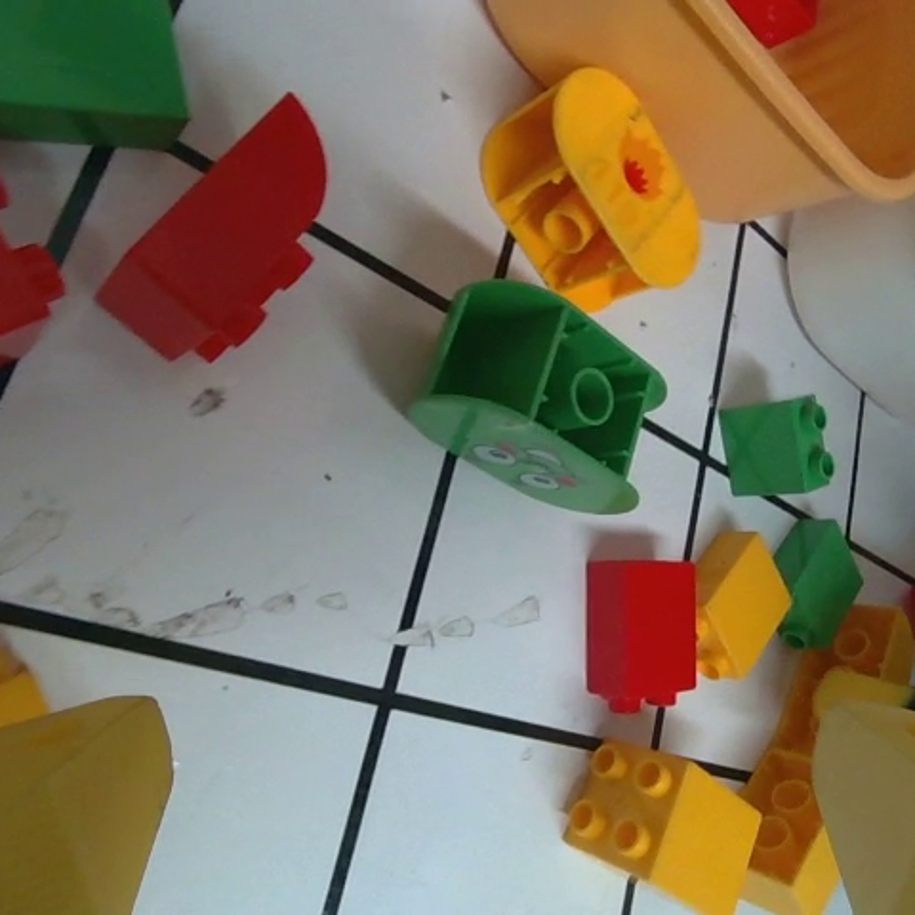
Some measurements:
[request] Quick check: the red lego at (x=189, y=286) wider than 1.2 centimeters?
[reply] yes
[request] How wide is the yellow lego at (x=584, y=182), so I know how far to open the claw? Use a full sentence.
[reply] The estimated width of the yellow lego at (x=584, y=182) is 4.8 centimeters.
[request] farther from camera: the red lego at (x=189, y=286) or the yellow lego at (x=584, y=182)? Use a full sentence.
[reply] Seen from the camera, of the red lego at (x=189, y=286) and the yellow lego at (x=584, y=182) the further one is the yellow lego.
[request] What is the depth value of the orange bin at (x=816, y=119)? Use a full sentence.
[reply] In this image, the depth of the orange bin at (x=816, y=119) is roughly 19.5 centimeters.
